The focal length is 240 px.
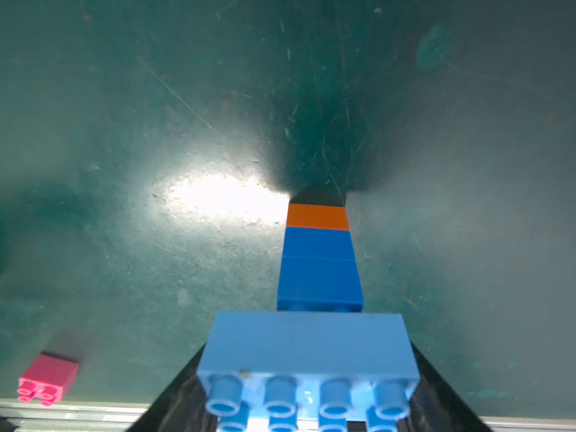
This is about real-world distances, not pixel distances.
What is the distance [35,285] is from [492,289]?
324 millimetres

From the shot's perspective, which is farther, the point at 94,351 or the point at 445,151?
the point at 94,351

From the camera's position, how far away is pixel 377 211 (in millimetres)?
134

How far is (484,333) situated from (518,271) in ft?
0.214

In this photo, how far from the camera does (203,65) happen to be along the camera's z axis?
0.336 feet

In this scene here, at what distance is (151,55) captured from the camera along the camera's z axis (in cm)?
10.2

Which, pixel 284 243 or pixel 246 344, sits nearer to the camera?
pixel 246 344

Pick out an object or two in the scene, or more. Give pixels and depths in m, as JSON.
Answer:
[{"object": "long light blue brick", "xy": [307, 348], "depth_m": 0.071}]

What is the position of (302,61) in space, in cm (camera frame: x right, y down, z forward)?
(0.6, -5.9, 9.9)

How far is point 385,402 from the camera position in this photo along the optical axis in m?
0.065

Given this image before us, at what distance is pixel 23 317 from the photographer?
204mm

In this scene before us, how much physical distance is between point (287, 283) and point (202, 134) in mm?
77

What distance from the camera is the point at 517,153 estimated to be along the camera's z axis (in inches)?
4.46

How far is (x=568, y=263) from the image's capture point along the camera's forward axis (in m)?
0.147

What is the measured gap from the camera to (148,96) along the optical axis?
4.34 inches

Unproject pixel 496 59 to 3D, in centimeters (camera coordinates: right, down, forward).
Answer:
(8.5, -5.9, 9.4)

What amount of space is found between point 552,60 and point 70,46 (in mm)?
196

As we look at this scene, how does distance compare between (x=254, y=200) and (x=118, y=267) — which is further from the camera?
(x=118, y=267)
